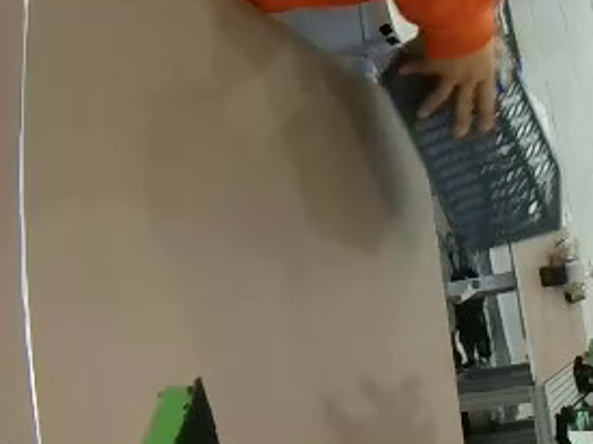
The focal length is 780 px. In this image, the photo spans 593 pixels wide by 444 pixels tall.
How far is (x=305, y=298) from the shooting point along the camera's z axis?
0.81 m

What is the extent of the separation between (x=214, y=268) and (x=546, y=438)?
7.145 feet

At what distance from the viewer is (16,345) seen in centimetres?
47.0

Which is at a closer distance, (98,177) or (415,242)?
(98,177)

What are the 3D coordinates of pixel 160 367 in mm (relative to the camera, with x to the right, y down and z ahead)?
(-105, 112, 592)

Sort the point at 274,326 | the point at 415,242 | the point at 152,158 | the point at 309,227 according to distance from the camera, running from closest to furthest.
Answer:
the point at 152,158, the point at 274,326, the point at 309,227, the point at 415,242

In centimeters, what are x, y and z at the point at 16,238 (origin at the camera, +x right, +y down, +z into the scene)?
(-18.1, 1.3, 48.6)

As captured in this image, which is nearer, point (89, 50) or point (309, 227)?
point (89, 50)

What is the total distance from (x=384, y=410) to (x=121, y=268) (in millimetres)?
475

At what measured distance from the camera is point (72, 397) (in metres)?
0.50

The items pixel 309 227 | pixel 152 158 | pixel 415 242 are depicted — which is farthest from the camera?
pixel 415 242

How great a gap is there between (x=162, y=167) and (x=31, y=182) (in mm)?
151

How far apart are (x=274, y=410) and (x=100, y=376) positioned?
0.772 feet

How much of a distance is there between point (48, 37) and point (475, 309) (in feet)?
9.91

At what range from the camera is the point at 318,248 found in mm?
858

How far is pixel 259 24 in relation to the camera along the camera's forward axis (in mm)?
820

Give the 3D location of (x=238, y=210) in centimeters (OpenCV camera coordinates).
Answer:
(-5.5, -1.1, 73.1)

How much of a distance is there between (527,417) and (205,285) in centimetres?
236.2

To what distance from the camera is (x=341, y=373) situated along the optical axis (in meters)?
0.86

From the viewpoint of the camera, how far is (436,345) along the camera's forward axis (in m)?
1.13

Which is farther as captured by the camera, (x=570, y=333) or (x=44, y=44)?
(x=570, y=333)

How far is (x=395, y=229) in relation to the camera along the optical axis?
1.07 meters

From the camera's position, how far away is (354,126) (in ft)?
3.29
